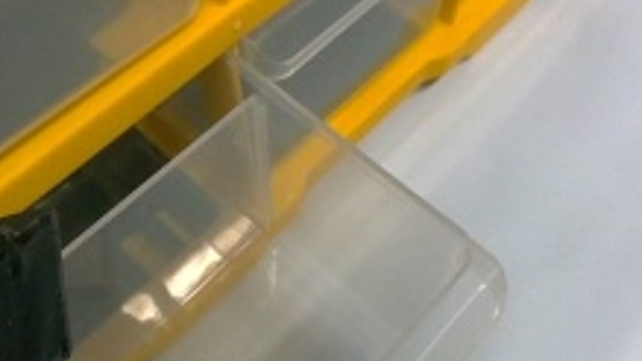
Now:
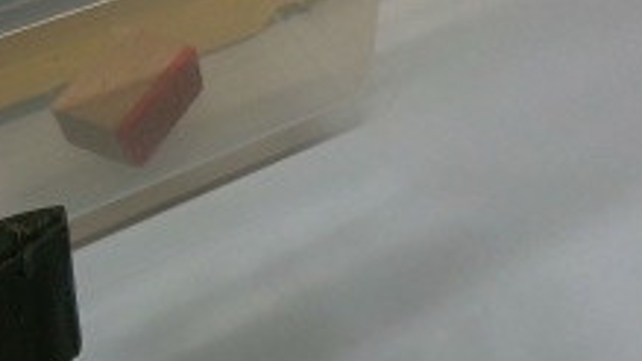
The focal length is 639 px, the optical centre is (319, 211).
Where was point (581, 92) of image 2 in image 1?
[553, 248]
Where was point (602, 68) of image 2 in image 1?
[561, 216]
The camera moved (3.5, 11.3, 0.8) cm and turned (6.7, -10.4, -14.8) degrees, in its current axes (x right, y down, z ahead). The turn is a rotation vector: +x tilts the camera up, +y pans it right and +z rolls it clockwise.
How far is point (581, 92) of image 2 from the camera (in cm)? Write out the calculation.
Match in image 1: (553, 248)
Lens distortion: small
Without the rotation = (553, 248) rotated by (-6.7, 10.4, 14.8) degrees = (671, 411)
Parallax in y = 411 - 92 = 319 px
Pixels from centre = 411 - 211 = 200 px
Depth = (focal length * move down - pixels from centre * move ahead) / parallax = (639 * 11.3 - 200 * 0.8) / 319 = (7220.7 - 160) / 319 = 7060.7 / 319 = 22.1 cm
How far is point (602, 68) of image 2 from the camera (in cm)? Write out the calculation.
Match in image 1: (561, 216)
Lens distortion: small
Without the rotation = (561, 216) rotated by (-6.7, 10.4, 14.8) degrees = (688, 379)
Parallax in y = 379 - 68 = 311 px
Pixels from centre = 379 - 211 = 168 px
Depth = (focal length * move down - pixels from centre * move ahead) / parallax = (639 * 11.3 - 168 * 0.8) / 311 = (7220.7 - 134.4) / 311 = 7086.3 / 311 = 22.8 cm
